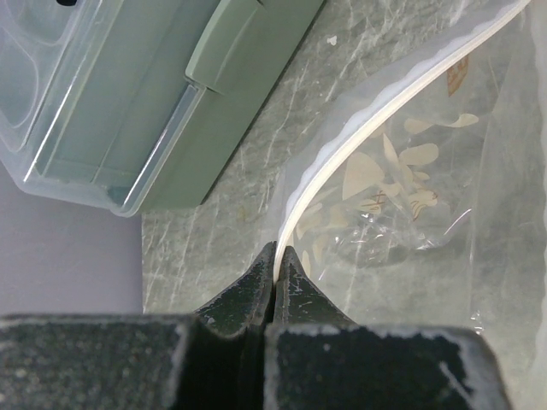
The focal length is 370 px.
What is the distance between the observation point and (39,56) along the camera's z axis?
0.31 metres

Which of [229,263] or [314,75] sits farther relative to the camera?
[229,263]

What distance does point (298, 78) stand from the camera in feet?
1.41

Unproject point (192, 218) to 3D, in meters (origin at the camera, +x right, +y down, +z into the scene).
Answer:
(-0.108, 0.018, 0.504)

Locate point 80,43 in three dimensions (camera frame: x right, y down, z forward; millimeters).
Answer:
(-148, -125, 293)

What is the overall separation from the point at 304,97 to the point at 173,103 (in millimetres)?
147

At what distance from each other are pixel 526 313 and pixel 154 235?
0.46m

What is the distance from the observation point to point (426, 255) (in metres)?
0.34

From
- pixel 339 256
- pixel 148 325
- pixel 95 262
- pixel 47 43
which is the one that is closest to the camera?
pixel 148 325

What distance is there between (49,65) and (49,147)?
66mm

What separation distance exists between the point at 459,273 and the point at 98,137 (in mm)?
353

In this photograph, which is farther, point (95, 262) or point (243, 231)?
point (95, 262)

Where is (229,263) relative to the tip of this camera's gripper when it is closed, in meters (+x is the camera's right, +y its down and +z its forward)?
(-0.058, 0.055, 0.315)

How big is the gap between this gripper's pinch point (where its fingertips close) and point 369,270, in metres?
0.24

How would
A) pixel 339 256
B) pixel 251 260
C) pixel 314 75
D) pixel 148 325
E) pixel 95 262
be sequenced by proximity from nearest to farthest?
pixel 148 325 < pixel 339 256 < pixel 314 75 < pixel 251 260 < pixel 95 262

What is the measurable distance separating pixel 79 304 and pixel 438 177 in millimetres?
467

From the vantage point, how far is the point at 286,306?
84mm

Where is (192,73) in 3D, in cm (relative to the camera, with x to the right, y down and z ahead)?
(-7.1, -11.6, 33.0)

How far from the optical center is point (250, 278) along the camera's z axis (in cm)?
10.4

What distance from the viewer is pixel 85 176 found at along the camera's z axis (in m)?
0.36

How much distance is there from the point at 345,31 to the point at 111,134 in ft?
0.88

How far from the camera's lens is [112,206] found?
0.39 metres

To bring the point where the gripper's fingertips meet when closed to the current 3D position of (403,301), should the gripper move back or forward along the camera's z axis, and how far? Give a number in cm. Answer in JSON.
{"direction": "forward", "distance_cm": 19.6}

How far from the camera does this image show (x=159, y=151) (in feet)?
1.24

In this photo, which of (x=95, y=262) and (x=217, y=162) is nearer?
(x=217, y=162)

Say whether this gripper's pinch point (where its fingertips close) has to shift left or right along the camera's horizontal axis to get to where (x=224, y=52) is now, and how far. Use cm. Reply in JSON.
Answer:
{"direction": "left", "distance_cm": 4.7}

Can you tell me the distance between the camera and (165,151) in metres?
0.38
